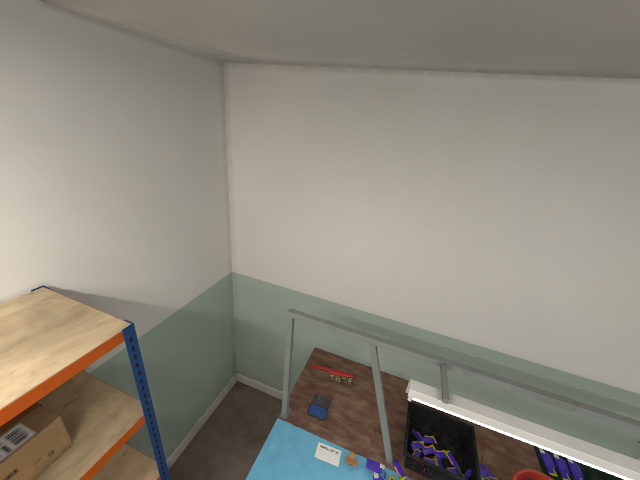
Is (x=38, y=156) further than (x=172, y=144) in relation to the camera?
No

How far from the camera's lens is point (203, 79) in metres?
1.460

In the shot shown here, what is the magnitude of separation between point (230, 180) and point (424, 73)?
50.77 inches

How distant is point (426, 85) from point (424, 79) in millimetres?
28

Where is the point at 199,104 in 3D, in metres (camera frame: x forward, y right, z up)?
(1.472, -0.658, 0.740)

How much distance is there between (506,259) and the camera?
140.2 cm

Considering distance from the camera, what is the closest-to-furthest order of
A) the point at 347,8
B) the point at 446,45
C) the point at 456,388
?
the point at 347,8, the point at 446,45, the point at 456,388

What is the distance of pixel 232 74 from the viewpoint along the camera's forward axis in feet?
5.140

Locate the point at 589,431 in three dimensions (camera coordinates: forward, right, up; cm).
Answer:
(156.8, 156.7, -111.4)

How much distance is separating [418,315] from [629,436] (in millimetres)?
1279

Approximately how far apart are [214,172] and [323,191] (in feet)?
2.301

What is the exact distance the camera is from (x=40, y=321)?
2.743 feet

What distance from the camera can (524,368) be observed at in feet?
5.157

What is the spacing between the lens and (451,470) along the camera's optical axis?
1381mm

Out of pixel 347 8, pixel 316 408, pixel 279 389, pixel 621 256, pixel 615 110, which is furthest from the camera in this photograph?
pixel 279 389

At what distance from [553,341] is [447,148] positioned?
1196mm

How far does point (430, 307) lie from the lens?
1.644 m

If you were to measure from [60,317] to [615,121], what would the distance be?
2152 millimetres

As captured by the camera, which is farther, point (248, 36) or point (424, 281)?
point (424, 281)

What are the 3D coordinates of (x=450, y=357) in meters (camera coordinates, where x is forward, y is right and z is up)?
(1.716, 0.830, -0.748)

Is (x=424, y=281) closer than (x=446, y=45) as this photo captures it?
No

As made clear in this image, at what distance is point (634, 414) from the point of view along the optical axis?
1449mm

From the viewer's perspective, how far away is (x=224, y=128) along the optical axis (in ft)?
5.555
